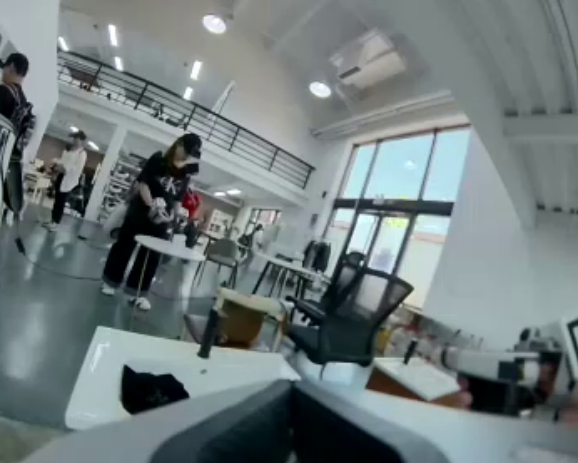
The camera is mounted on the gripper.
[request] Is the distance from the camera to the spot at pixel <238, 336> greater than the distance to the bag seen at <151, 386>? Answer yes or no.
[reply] yes
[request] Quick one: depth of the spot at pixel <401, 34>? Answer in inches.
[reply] about 156.6 in
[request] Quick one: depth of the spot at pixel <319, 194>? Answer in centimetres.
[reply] about 709.6 cm
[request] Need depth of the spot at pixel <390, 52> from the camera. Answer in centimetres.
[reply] about 441.2 cm
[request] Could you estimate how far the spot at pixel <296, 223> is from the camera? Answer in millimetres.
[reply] about 7321 mm
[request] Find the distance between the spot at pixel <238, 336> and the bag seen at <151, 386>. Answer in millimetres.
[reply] about 691 mm
